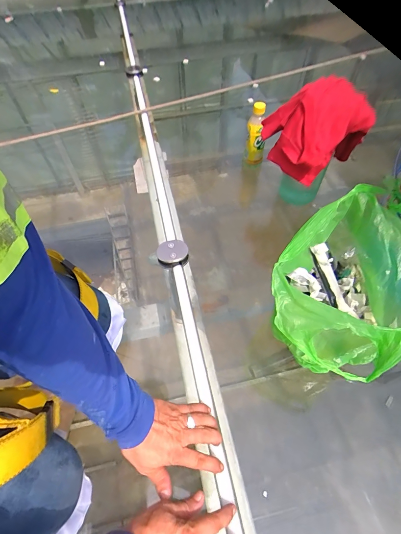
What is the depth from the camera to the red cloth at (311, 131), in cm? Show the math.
Opposite edges: (275, 164), (361, 92)
Real span across the view ≈ 21.7 cm
Span in the image = √((361 - 275)² + (164 - 92)²) = 112 px
Focal length ≈ 280 px
Distance from the camera = focal length · real span / span in the image = 280 · 21.7 / 112 = 54.2 cm
